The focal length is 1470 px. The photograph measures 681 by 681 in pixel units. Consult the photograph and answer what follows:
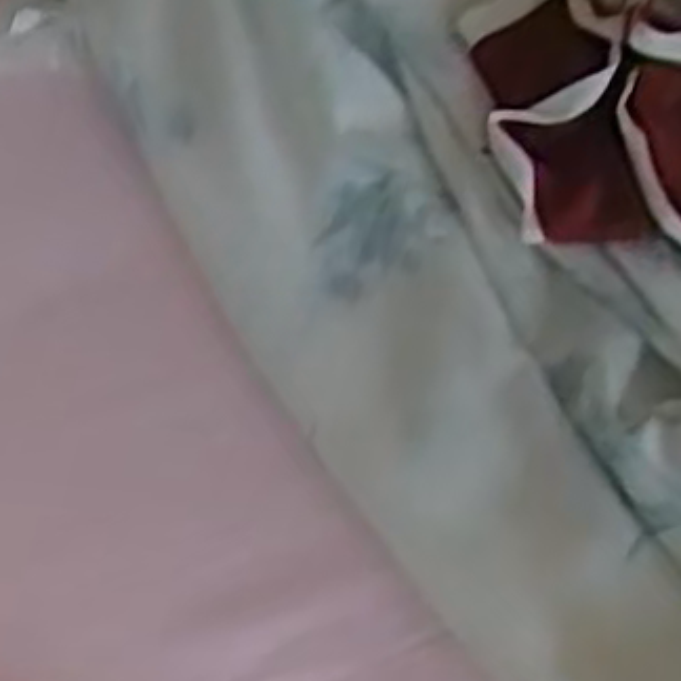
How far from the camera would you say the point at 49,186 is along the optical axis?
2.164 feet

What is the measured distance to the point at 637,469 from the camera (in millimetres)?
552

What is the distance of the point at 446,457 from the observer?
588 mm

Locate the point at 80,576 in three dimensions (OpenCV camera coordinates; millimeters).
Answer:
(-97, 89, 544)

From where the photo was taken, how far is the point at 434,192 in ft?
2.122

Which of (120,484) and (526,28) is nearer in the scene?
(120,484)

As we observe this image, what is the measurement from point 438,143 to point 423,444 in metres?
0.146

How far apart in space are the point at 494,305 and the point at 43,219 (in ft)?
0.663

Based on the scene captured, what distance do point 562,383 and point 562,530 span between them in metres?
0.061

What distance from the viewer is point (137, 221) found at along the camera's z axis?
0.641 meters

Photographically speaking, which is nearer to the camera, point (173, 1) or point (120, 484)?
point (120, 484)

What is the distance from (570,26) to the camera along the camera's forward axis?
67.9cm

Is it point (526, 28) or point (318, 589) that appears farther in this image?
point (526, 28)

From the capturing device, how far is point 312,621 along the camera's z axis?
21.36 inches

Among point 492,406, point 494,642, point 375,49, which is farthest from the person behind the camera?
point 375,49

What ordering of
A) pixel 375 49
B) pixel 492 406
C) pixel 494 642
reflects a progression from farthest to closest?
pixel 375 49 > pixel 492 406 > pixel 494 642

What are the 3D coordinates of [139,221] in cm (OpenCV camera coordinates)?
(-8.8, -5.2, 64.2)

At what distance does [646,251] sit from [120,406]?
0.227 m

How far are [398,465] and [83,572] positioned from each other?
132 millimetres

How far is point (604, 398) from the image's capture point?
1.847 feet

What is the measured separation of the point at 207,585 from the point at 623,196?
0.245 metres

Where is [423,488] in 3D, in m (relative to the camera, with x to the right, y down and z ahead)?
(0.033, 0.058, 0.581)

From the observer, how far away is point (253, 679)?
0.528 metres
